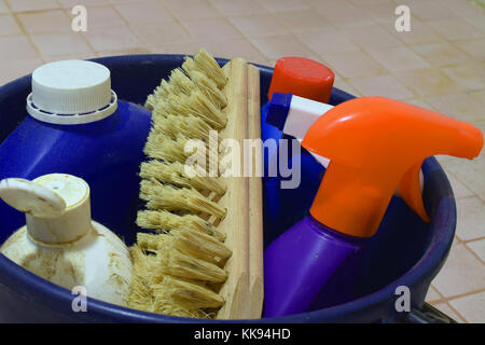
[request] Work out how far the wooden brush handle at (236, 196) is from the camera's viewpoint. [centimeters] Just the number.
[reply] 70.8
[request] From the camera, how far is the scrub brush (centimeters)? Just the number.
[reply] 70.3
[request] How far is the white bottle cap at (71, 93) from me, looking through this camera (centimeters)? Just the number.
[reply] 72.9
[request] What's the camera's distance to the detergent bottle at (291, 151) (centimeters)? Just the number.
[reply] 77.6
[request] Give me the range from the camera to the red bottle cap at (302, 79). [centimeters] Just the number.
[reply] 77.6
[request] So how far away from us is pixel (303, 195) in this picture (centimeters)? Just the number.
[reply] 78.4
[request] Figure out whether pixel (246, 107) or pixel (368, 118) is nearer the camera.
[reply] pixel (368, 118)
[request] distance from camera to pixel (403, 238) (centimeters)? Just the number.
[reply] 75.9
